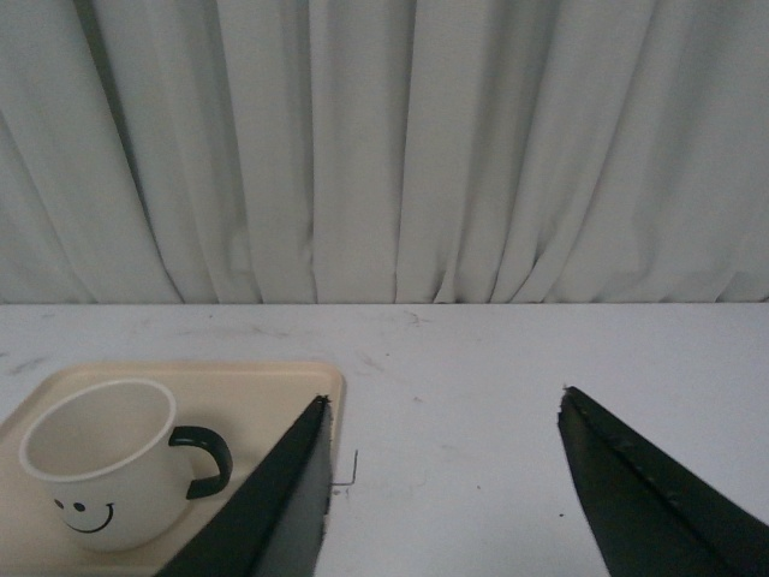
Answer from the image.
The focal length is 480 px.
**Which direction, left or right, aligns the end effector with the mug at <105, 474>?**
left

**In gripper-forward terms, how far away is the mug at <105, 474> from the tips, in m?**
~0.120 metres

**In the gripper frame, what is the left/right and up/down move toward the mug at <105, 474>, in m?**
left by 0.180 metres, then down by 0.171 metres

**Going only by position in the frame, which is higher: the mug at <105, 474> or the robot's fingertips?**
the robot's fingertips

